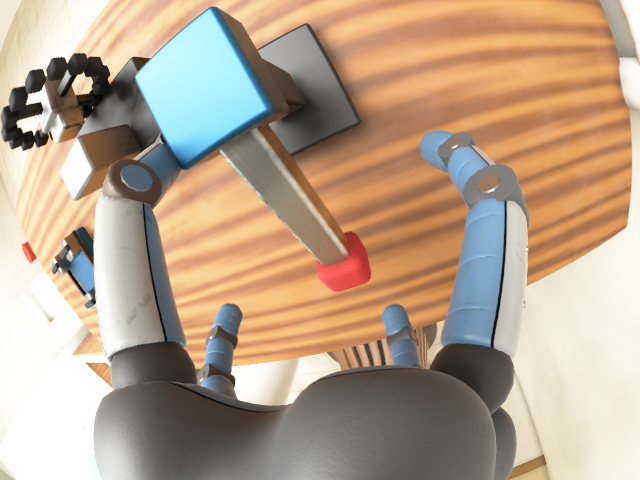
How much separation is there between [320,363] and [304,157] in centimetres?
183.7

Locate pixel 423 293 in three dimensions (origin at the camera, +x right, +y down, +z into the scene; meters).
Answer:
(0.135, 0.070, 0.311)

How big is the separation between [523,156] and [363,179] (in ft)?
0.620

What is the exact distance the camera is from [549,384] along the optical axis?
28.20 inches

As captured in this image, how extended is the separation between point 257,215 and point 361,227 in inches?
4.61

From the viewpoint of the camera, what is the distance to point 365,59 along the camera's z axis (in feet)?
0.632

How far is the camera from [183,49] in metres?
0.071

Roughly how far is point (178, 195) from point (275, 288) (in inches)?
6.88

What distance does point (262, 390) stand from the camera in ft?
3.502

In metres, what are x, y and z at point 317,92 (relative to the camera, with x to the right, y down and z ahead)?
(-0.002, -0.129, 0.198)

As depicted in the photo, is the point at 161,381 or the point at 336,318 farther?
the point at 336,318

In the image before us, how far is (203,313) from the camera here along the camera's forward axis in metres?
0.380

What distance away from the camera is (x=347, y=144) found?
235 millimetres

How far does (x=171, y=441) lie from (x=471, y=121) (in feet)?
0.961

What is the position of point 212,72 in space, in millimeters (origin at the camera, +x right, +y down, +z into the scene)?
(-41, -63, 76)

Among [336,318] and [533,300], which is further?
[533,300]

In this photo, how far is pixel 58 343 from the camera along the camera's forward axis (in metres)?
1.451

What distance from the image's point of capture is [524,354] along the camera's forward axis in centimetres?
104.4

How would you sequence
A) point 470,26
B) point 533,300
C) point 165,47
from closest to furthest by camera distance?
1. point 165,47
2. point 470,26
3. point 533,300

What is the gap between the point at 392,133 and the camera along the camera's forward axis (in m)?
0.224

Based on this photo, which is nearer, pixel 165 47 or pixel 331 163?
pixel 165 47

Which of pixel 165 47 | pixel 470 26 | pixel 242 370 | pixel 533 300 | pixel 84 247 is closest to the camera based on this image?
pixel 165 47
